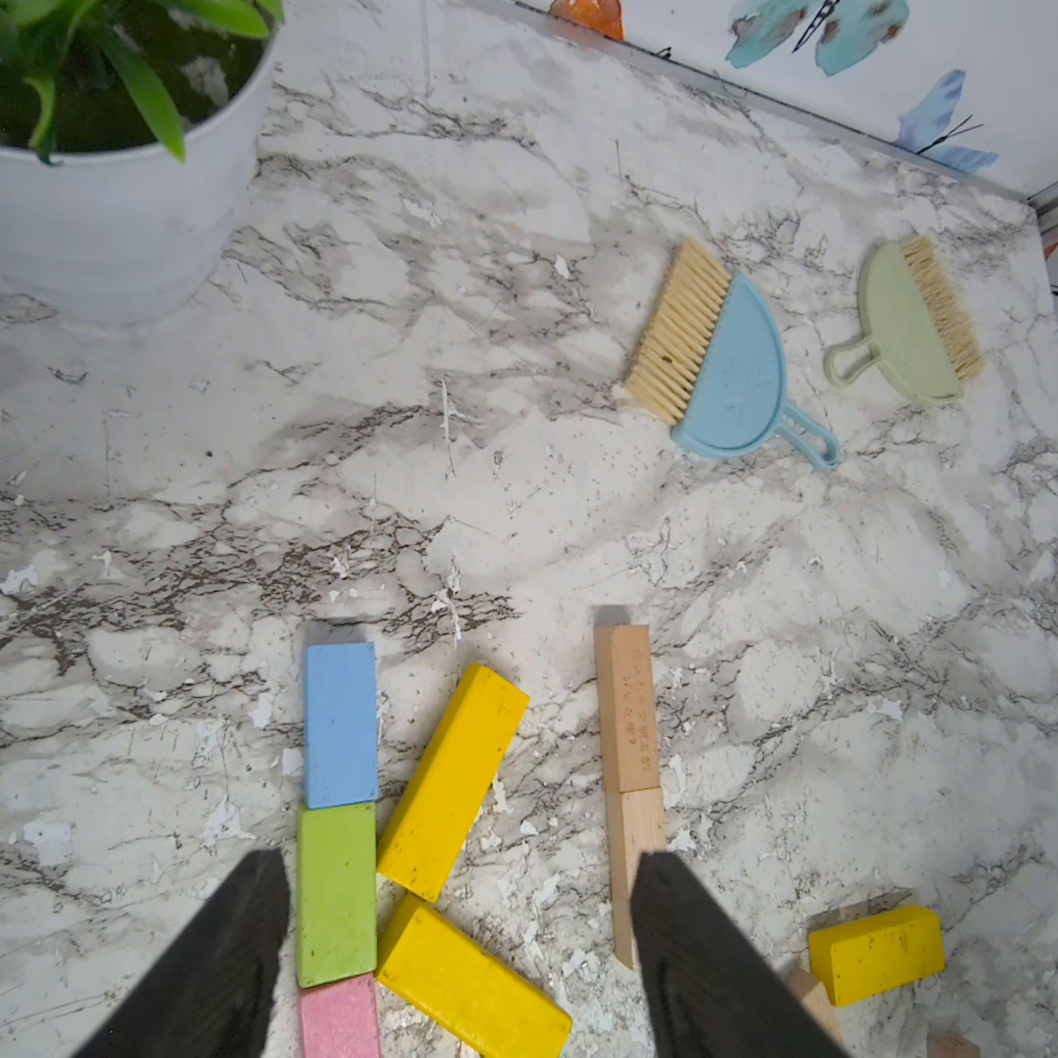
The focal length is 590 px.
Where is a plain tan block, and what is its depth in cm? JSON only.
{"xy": [620, 641], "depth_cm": 29.7}
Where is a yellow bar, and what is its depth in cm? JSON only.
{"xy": [450, 784], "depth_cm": 25.5}
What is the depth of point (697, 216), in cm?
37.8
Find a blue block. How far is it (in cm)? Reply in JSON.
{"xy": [338, 666], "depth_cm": 24.5}
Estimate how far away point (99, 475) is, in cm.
23.7
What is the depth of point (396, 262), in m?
0.297
